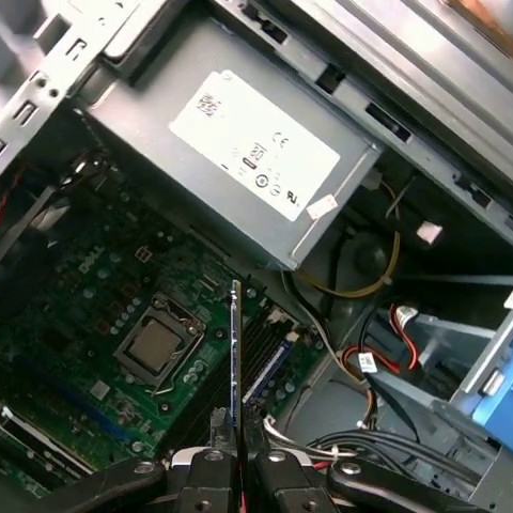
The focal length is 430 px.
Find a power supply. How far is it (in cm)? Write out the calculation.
Pixel: (253, 150)
Edge pixels: (151, 71), (333, 216)
Size in pixels = sqrt((333 - 151)^2 + (216 - 71)^2) = 233 px
Actual size: about 11.7 cm
Distance = focal length * actual size / size in pixels = 430 * 11.7 / 233 = 21.6 cm
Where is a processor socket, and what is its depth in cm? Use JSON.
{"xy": [156, 347], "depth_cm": 34.5}
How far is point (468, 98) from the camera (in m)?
0.387
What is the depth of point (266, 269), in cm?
36.9
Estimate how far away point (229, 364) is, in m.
0.348
